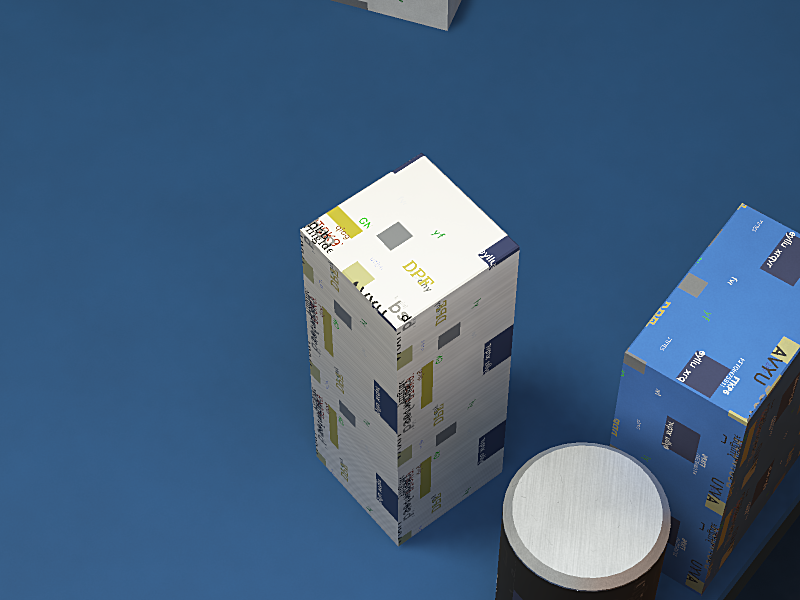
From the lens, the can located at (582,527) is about 87.2 cm away.
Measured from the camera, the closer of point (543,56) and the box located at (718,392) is the box located at (718,392).
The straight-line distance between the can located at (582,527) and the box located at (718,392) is 8.5 cm.
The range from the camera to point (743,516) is 96.2 cm.
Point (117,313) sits 107.1 cm from the camera.
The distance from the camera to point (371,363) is 87.9 cm.
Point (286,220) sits 110.7 cm from the camera.
